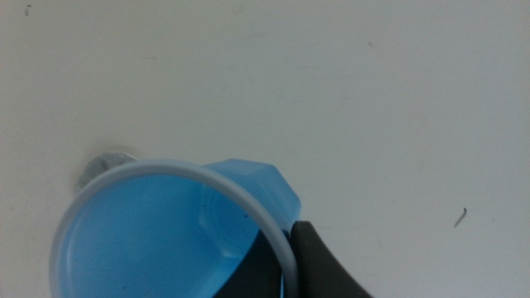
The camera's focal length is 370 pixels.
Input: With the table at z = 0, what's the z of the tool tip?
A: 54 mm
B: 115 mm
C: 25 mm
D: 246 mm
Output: D
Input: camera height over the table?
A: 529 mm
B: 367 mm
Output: B
